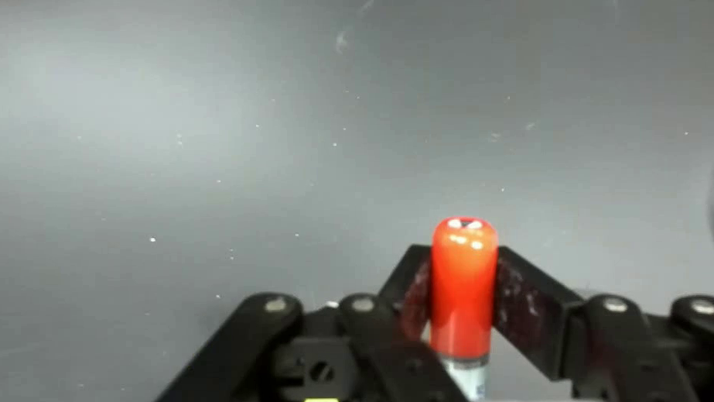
Along the camera's viewing axis, the spot at pixel (561, 315) is 12.2 cm out.
The z-distance from the camera to the spot at pixel (450, 365) is 9.7 cm.
The estimated depth of the spot at pixel (96, 285) from the camera is 39.3 cm.
The depth of the spot at pixel (548, 2) is 41.6 cm.
Seen from the camera, the spot at pixel (492, 36) lies at a depth of 41.3 cm.
distance from the spot at pixel (247, 233) to the spot at pixel (182, 131) is roughly 8.5 cm
The range from the camera to the spot at pixel (247, 233) is 40.0 cm.
The distance from the camera to the spot at pixel (182, 131) is 39.9 cm.
